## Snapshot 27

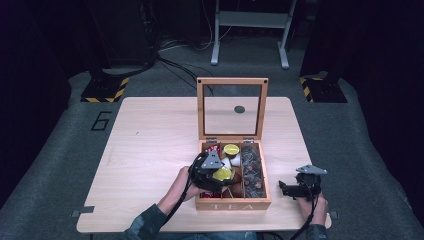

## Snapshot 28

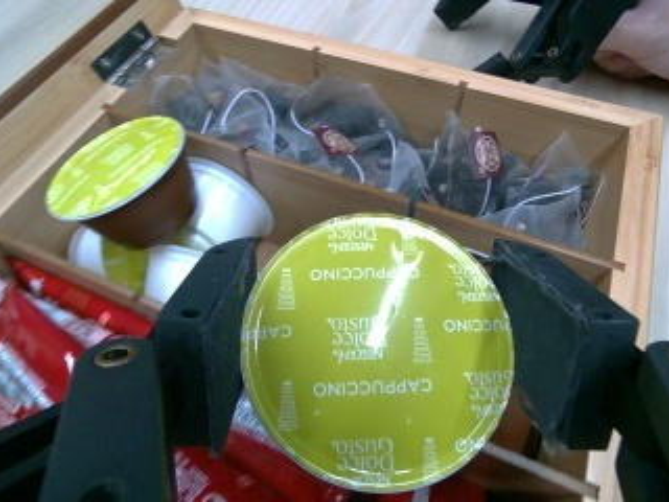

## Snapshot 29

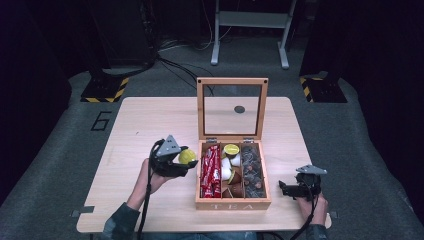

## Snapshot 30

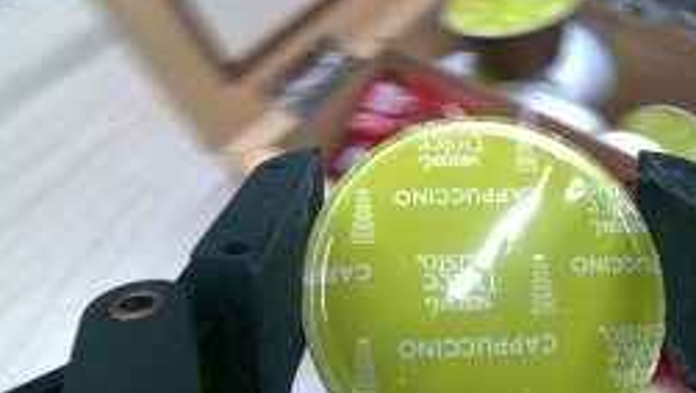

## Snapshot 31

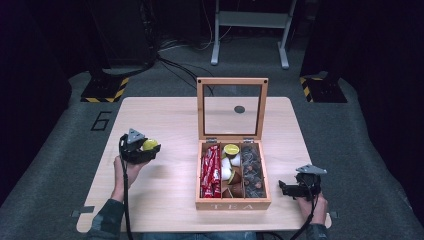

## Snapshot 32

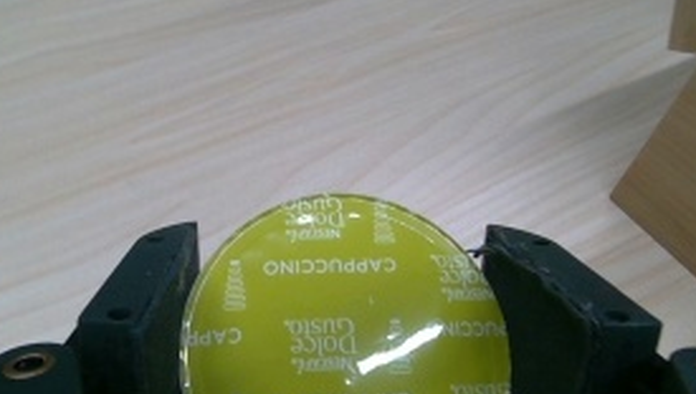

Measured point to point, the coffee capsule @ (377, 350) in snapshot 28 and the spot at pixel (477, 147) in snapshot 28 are 5.7 in apart.
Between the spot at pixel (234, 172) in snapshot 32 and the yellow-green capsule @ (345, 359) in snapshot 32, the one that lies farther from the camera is the spot at pixel (234, 172) in snapshot 32.
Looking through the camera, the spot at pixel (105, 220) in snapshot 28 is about 5.8 in away.
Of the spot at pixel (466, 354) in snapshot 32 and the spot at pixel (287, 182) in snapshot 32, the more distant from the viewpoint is the spot at pixel (287, 182) in snapshot 32.
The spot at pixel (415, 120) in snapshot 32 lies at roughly 10.7 in from the camera.
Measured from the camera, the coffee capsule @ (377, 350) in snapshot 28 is 3.0 in away.
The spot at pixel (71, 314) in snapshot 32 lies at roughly 7.5 in from the camera.
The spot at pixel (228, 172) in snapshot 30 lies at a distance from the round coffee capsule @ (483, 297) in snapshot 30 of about 9.9 in.
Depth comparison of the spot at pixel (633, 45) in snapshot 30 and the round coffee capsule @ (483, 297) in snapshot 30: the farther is the spot at pixel (633, 45) in snapshot 30.
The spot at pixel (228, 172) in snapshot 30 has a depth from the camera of 12.3 in.
